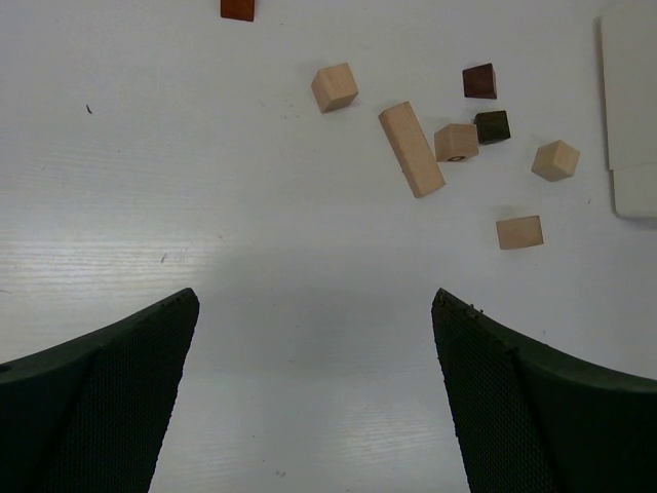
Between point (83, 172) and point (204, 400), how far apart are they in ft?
0.693

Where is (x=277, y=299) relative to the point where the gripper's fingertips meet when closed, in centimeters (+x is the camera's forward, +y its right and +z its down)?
(20.9, -3.9, 2.7)

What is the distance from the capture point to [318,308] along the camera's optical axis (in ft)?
1.206

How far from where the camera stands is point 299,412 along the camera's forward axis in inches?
14.09

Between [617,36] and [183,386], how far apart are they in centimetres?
58.8

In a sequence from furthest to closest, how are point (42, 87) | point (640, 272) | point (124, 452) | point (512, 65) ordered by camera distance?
point (640, 272)
point (512, 65)
point (42, 87)
point (124, 452)

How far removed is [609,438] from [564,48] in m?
0.536

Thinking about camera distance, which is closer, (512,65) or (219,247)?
(219,247)

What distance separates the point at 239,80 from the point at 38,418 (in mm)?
342

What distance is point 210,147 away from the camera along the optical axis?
350mm

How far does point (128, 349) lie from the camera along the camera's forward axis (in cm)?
10.2

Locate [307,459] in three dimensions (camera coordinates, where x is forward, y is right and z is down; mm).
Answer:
(358, -19, 187)

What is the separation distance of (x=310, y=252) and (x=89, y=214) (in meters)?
0.184

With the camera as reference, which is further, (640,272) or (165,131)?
(640,272)

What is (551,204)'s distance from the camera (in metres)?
0.445

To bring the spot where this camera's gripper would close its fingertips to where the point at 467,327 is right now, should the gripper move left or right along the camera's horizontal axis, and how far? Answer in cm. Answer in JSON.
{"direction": "right", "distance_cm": 4.5}

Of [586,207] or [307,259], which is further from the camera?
[586,207]

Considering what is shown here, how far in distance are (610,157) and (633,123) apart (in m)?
0.041

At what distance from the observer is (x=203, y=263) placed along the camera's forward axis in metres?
0.343

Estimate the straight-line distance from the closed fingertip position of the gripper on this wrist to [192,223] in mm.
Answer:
225

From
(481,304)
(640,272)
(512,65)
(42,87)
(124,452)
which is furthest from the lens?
(640,272)

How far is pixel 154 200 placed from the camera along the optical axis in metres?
0.335

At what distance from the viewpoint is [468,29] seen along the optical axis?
1.407 ft

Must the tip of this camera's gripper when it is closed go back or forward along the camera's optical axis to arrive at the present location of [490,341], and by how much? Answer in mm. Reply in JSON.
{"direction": "back", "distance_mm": 54}

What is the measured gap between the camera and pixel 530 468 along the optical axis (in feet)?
0.254

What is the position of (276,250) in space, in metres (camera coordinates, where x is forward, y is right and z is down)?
(0.361, -0.046, 0.000)

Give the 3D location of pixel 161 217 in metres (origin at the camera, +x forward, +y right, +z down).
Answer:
(0.336, -0.139, -0.028)
